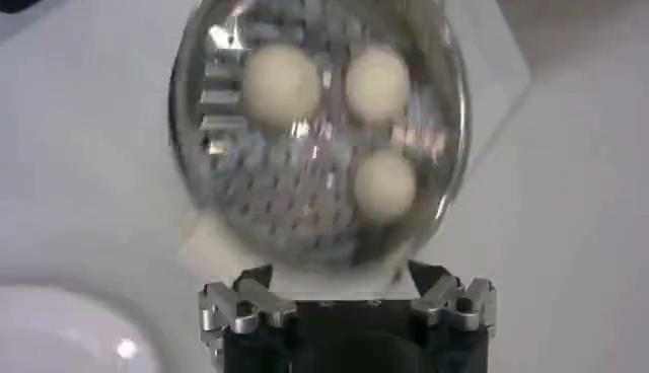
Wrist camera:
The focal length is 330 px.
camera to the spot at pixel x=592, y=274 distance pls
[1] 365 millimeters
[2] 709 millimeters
2
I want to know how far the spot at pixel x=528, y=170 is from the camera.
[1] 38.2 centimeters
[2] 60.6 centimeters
2
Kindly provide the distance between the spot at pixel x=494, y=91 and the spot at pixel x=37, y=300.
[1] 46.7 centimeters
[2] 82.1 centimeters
2
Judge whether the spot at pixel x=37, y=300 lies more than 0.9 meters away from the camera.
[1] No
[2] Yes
1
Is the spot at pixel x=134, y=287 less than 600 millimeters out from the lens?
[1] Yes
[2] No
1
